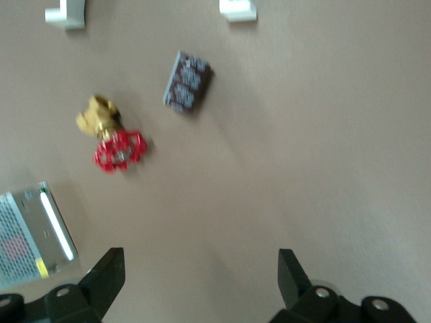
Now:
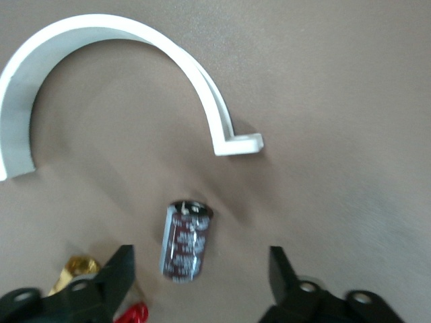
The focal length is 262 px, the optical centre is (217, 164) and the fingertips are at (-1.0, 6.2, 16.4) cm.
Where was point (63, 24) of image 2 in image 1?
out of view
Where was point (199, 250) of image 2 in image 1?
[194, 87]
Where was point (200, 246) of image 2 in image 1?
[195, 83]
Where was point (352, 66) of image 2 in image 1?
out of view
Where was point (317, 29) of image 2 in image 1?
out of view
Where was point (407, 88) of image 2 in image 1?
out of view
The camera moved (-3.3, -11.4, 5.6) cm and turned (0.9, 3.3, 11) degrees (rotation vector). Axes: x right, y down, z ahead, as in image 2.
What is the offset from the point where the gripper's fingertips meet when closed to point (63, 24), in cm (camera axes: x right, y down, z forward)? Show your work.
Match in image 1: out of view, so can't triangulate
Estimated depth ≈ 15.2 cm
Right of the camera ≈ -9.1 cm
Down from the camera ≈ -8.2 cm
Offset = (right, down, depth) - fingertips = (-9.1, -8.2, 15.2) - (-1.0, 6.2, 16.4) = (-8.1, -14.4, -1.2) cm
Would closing now pinch that exact spot? no
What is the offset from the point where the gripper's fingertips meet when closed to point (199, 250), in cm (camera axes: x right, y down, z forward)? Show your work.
Match in image 1: (194, 87)
Lens distortion: small
Corrected for the turn = (194, 87) rotated by (-0.9, -3.3, -11) degrees = (165, 98)
Disparity in y = 98 - 250 = -152 px
Pixels from centre = 98 - 164 = -66 px
Depth = (focal length × move down - pixels from centre × move ahead) / disparity = (262 × (-11.4) - (-66) × 5.6) / (-152) = (-2986.8 - (-369.6)) / (-152) = -2617.2 / (-152) = 17.2 cm
Right of the camera = (x - centre x) × depth / focal length = (199 - 217) × 17.2 / 262 = -1.2 cm
Down from the camera = (y - centre y) × depth / focal length = (250 - 164) × 17.2 / 262 = 5.6 cm
Offset = (right, down, depth) - fingertips = (-1.2, 5.6, 17.2) - (-1.0, 6.2, 16.4) = (-0.2, -0.6, 0.8) cm
Would closing now pinch that exact spot? maybe
